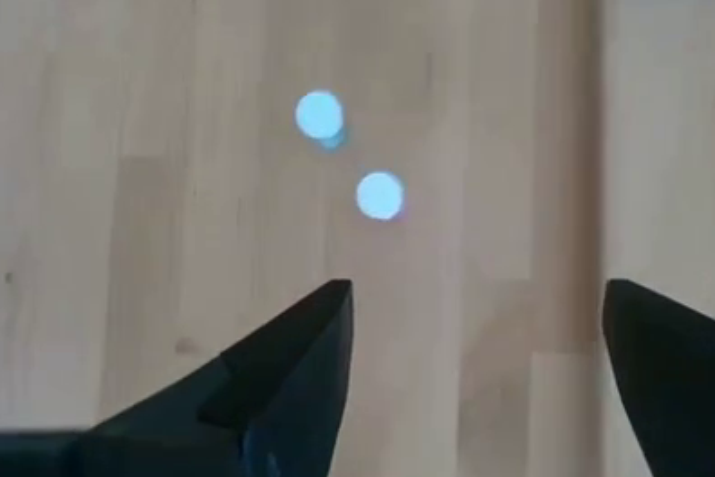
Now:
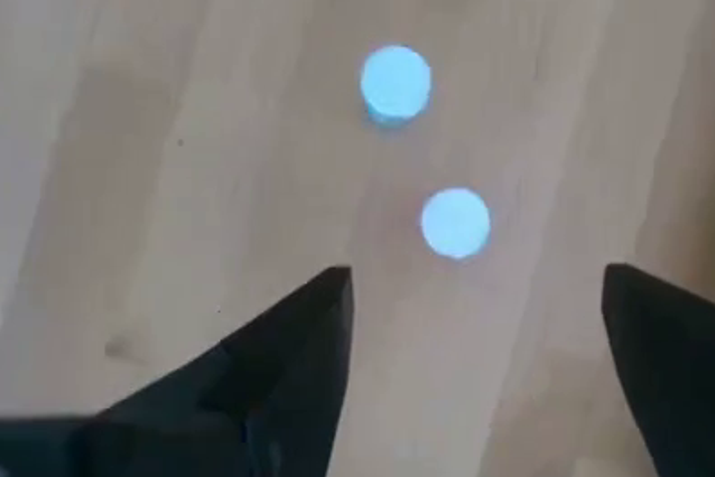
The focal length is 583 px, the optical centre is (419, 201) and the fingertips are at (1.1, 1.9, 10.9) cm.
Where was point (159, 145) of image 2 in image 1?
[180, 198]
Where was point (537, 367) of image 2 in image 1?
[482, 294]
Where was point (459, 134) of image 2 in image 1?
[380, 139]
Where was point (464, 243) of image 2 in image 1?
[389, 207]
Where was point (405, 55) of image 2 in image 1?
[317, 94]
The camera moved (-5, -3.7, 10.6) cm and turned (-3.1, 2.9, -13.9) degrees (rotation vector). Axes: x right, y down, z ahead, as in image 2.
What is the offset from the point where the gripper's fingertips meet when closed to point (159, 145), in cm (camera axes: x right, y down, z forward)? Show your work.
Match in image 1: (180, 198)
Lens distortion: small
With the camera's turn undone = (180, 198) rotated by (3.1, -2.9, 13.9) degrees = (156, 104)
Shift in y = 104 - 145 = -41 px
Pixels from centre = 104 - 201 = -97 px
Depth = (focal length * move down - pixels from centre * move ahead) / shift = (583 * (-3.7) - (-97) * 10.6) / (-41) = (-2157.1 - (-1028.2)) / (-41) = -1128.9 / (-41) = 27.5 cm
Right of the camera = (x - centre x) * depth / focal length = (159 - 419) * 27.5 / 583 = -12.3 cm
Down from the camera = (y - centre y) * depth / focal length = (145 - 201) * 27.5 / 583 = -2.6 cm
From the fingertips = (right, down, depth) - fingertips = (-12.3, -2.6, 27.5) - (1.1, 1.9, 10.9) = (-13.4, -4.5, 16.6) cm
Is that point where the fingertips would close? no
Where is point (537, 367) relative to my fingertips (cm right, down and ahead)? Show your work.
Match in image 1: (482, 294)
Lens distortion: small
With the camera's turn undone = (482, 294) rotated by (3.1, -2.9, 13.9) degrees = (432, 271)
Shift in x = 432 - 537 = -105 px
Pixels from centre = 432 - 419 = 13 px
Depth = (focal length * move right - pixels from centre * move ahead) / shift = (583 * (-5) - 13 * 10.6) / (-105) = (-2915 - 137.8) / (-105) = -3052.8 / (-105) = 29.1 cm
Right of the camera = (x - centre x) * depth / focal length = (537 - 419) * 29.1 / 583 = 5.9 cm
Down from the camera = (y - centre y) * depth / focal length = (367 - 201) * 29.1 / 583 = 8.3 cm
From the fingertips = (right, down, depth) - fingertips = (5.9, 8.3, 29.1) - (1.1, 1.9, 10.9) = (4.8, 6.4, 18.2) cm
Is that point where the fingertips would close? no
